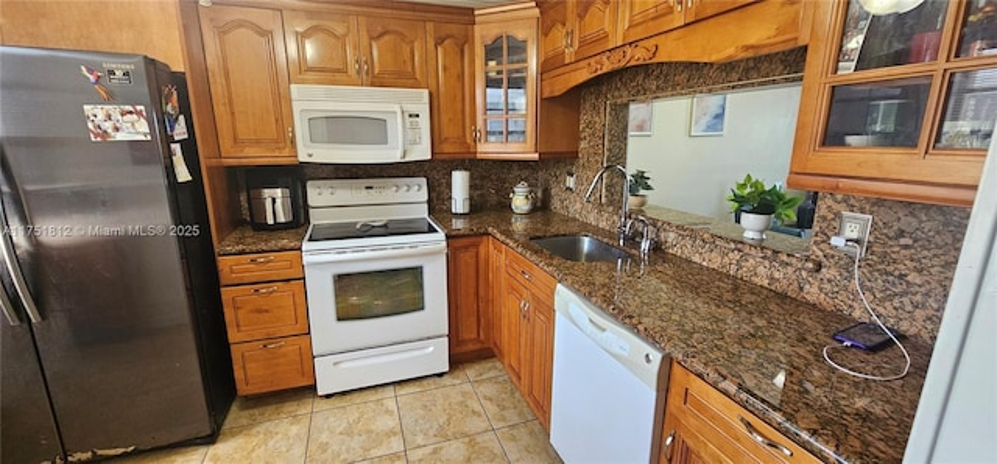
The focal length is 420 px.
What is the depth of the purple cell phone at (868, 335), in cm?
107.9
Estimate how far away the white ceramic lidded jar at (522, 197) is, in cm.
277.9
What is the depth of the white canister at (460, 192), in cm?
275.8
